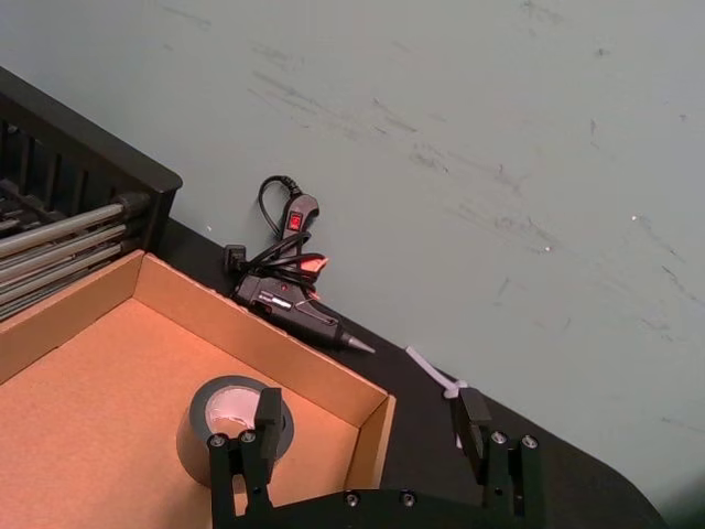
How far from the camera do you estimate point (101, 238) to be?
9.98 inches

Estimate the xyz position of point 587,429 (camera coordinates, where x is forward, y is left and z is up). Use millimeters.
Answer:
(396, -214, -146)

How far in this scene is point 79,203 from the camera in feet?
0.981

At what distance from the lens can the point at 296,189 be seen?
35.9cm

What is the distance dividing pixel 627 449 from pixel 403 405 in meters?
0.223

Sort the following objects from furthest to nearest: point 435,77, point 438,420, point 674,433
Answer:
point 674,433
point 438,420
point 435,77

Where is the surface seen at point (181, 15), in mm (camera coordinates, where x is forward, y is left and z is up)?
(339, 138, 202)

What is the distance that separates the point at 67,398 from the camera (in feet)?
0.751

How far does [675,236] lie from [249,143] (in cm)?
33.8

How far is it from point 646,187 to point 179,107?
37.2 cm

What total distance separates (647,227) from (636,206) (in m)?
0.019

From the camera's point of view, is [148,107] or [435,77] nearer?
[435,77]

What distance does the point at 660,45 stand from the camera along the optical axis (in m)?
0.272

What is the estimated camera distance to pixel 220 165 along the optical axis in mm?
379

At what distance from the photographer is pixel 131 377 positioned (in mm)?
257

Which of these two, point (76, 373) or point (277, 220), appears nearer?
point (76, 373)

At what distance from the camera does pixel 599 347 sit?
36.2 centimetres
